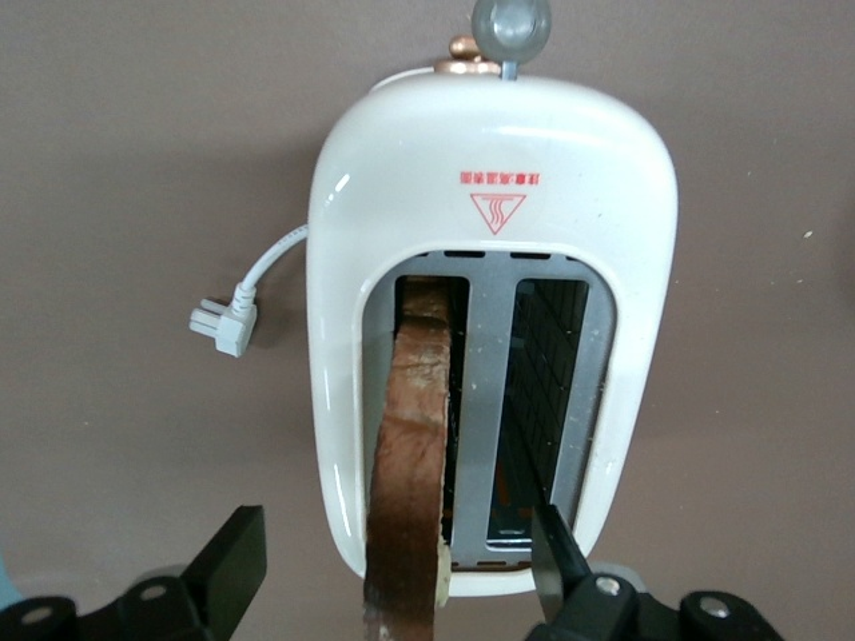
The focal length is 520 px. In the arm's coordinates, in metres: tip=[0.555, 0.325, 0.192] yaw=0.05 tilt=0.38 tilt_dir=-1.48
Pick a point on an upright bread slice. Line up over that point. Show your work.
Upright bread slice: at (412, 456)
Spot straight below the gripper: (409, 283)
Gap right in the picture ≈ 0.006 m
Gap up in the picture ≈ 0.040 m (measured in the arm's xy plane; from this camera angle, the point appears below the landing spot)
Picture right, in the arm's axes = (cos(yaw), sin(yaw)) = (cos(0.05), sin(0.05)) = (0.999, 0.050)
Picture up, in the arm's axes = (-sin(yaw), cos(yaw)) = (-0.050, 0.999)
Move = gap right × picture right + gap up × picture up = 0.006 × (0.999, 0.050) + 0.040 × (-0.050, 0.999) = (0.004, 0.040) m
New position = tip + move = (0.555, 0.325) + (0.004, 0.040) = (0.559, 0.365) m
Length of the move = √(0.004² + 0.040²) = 0.040 m
Lined up before the move (within 0.02 m)? 0.040 ≥ 0.02, so no
